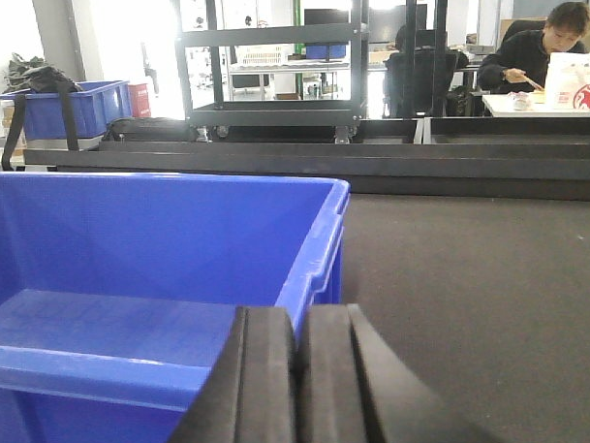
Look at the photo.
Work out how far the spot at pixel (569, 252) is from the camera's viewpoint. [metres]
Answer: 0.737
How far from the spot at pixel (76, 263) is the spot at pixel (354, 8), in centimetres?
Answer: 133.5
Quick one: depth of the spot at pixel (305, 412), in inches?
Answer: 3.2
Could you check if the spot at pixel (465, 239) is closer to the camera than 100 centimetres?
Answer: yes
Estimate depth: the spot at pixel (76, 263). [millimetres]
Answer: 651
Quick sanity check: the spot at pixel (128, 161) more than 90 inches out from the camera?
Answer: no
